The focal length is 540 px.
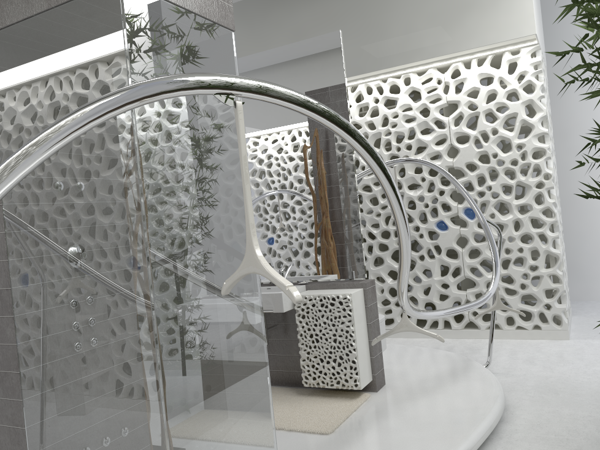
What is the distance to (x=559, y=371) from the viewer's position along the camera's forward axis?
186 inches

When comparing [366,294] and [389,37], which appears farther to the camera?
[389,37]

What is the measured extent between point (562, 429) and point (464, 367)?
3.63 feet

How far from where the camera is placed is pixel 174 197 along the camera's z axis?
2315 millimetres

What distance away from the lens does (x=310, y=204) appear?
451cm

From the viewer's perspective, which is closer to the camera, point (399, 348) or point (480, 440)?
point (480, 440)

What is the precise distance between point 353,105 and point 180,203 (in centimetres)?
469

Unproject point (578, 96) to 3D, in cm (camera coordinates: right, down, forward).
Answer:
(386, -178, 754)

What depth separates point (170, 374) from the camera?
2.20m

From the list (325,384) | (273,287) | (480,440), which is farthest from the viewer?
(273,287)

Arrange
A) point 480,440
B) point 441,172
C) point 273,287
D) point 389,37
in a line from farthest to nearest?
point 389,37 > point 441,172 > point 273,287 > point 480,440

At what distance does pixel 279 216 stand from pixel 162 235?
8.06 ft

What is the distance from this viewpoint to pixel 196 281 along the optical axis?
7.85 feet

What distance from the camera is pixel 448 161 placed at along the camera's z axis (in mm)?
6178

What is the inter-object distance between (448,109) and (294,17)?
2.17 meters

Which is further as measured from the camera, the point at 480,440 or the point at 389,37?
the point at 389,37

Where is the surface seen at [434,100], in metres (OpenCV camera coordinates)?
(1.61, -1.49, 6.50)

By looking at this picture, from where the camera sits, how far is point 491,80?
700 cm

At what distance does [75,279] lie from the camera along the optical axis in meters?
2.36

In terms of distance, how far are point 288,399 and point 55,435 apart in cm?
203

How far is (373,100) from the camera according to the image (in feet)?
21.6

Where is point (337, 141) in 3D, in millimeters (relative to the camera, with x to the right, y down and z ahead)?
(303, -673, 4368)

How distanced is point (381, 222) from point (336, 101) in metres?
2.53
